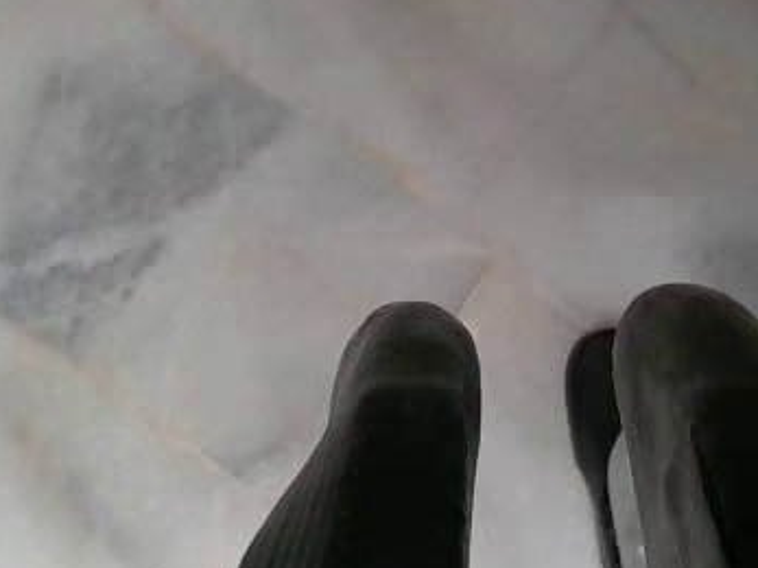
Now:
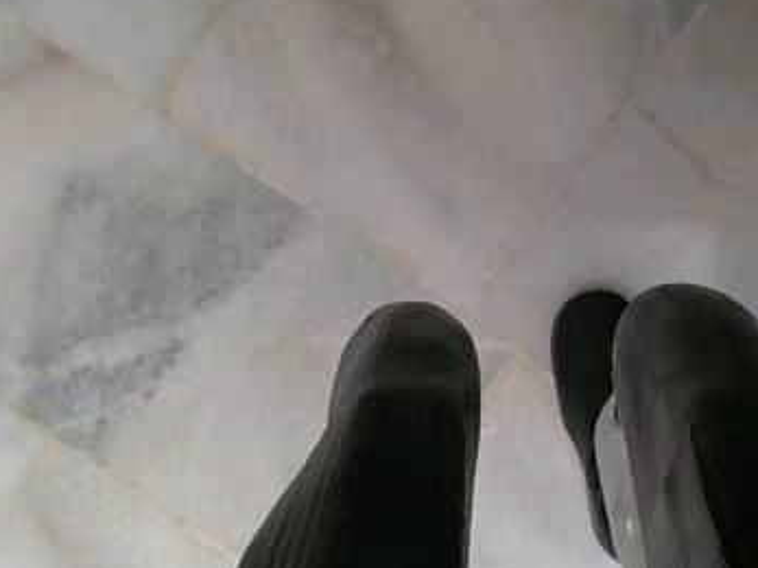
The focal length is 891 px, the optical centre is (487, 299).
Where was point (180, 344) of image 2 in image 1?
[160, 242]
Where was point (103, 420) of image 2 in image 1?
[79, 319]
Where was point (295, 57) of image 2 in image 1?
out of view
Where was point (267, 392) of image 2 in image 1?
[247, 293]
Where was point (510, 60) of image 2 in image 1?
out of view
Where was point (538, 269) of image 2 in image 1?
[525, 176]
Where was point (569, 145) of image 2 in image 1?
[559, 51]
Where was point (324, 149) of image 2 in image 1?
[313, 49]
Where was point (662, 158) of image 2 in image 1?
[653, 67]
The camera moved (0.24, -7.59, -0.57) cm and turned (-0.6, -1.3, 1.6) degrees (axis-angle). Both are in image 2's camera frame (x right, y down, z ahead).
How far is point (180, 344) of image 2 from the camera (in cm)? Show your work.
Same point in image 1: (160, 242)
Lens distortion: small
Without the rotation = (160, 242) rotated by (0.6, 1.3, -1.6) degrees = (181, 242)
Parallax in y = 242 − 344 = -102 px
Pixels from centre = 242 − 299 = -57 px
Depth = (focal length × move down − pixels from centre × move ahead) ÷ parallax = (891 × (-7.59) − (-57) × (-0.57)) ÷ (-102) = (-6762.69 − 32.49) ÷ (-102) = -6795.18 ÷ (-102) = 66.6 cm
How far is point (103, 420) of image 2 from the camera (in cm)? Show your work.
Same point in image 1: (79, 319)
Lens distortion: small
Without the rotation = (79, 319) rotated by (0.6, 1.3, -1.6) degrees = (104, 320)
Parallax in y = 320 − 420 = -100 px
Pixels from centre = 320 − 299 = 21 px
Depth = (focal length × move down − pixels from centre × move ahead) ÷ parallax = (891 × (-7.59) − 21 × (-0.57)) ÷ (-100) = (-6762.69 − (-11.97)) ÷ (-100) = -6750.72 ÷ (-100) = 67.5 cm
